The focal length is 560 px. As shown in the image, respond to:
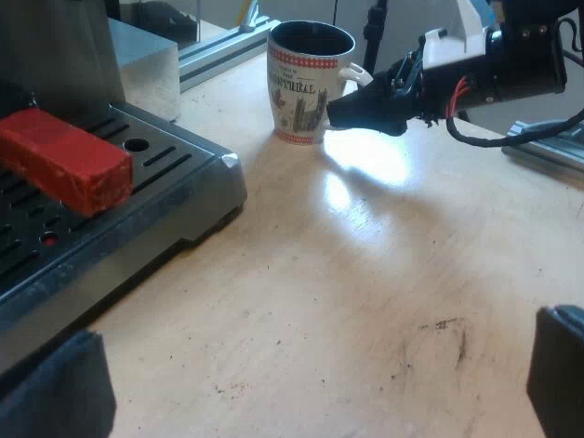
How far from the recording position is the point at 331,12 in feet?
3.665

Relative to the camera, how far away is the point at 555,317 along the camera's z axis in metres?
0.108

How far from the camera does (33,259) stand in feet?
1.078

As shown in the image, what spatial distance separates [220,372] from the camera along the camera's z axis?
1.147 ft

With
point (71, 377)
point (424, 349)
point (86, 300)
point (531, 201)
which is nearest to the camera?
point (71, 377)

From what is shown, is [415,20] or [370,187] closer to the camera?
[370,187]

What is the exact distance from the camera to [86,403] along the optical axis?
0.108 meters

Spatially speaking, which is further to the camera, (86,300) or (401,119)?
(401,119)

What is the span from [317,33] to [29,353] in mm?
390

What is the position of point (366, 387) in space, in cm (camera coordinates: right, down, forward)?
(4.7, 10.6, 35.3)

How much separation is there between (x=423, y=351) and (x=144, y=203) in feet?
0.698

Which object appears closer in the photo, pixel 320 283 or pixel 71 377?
pixel 71 377

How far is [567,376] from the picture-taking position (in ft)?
0.336

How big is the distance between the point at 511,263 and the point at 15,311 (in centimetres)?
36.2

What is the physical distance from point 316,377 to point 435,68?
9.90 inches

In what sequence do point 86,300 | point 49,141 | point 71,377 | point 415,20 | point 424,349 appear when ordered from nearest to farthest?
1. point 71,377
2. point 49,141
3. point 86,300
4. point 424,349
5. point 415,20

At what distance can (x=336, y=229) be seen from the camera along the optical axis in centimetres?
47.1

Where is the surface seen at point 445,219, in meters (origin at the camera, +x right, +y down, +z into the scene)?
(0.136, 0.000, 0.498)

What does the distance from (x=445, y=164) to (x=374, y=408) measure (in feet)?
0.993

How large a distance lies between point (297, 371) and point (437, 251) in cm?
17.2

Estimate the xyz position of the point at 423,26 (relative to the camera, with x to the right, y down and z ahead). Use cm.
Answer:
(24.1, -35.3, 104.7)

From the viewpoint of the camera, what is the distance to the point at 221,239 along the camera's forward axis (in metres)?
0.444

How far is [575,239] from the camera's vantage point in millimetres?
494
